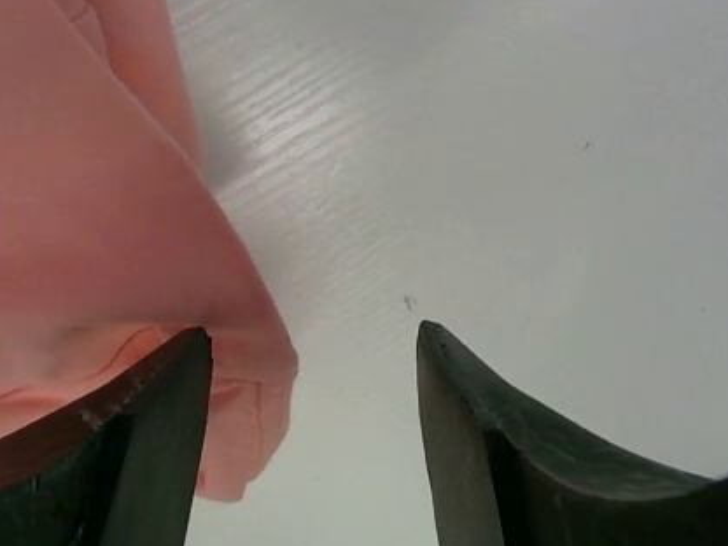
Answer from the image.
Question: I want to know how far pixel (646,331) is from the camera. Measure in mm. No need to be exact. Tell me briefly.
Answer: Depth: 301 millimeters.

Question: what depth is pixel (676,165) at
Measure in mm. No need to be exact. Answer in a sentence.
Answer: That's 269 millimeters.

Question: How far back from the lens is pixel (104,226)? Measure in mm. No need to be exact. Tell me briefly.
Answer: Roughly 161 millimeters.

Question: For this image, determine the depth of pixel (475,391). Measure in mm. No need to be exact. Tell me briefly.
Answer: 106 millimeters from the camera.

